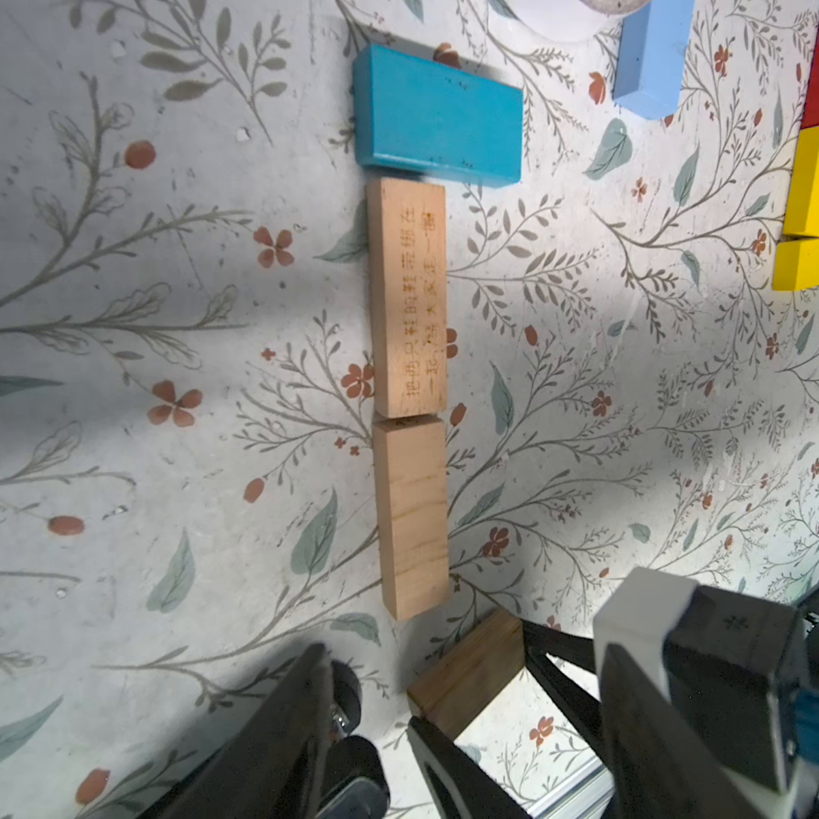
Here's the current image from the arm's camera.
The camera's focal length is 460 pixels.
> Which is nearer to the fingers' tips: the teal block or the tan two-block column?
the tan two-block column
